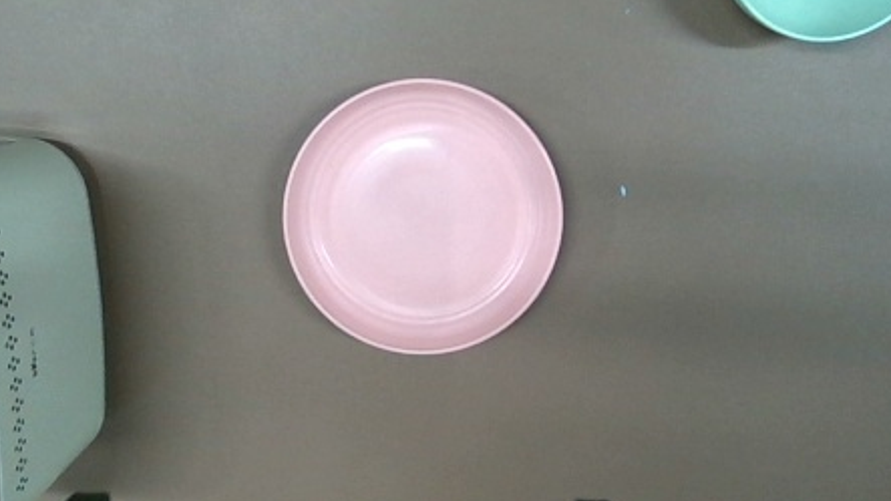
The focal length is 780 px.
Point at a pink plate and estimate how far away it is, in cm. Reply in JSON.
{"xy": [423, 218], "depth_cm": 57.8}
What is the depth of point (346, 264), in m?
0.587
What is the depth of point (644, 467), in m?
0.607
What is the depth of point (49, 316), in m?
0.504
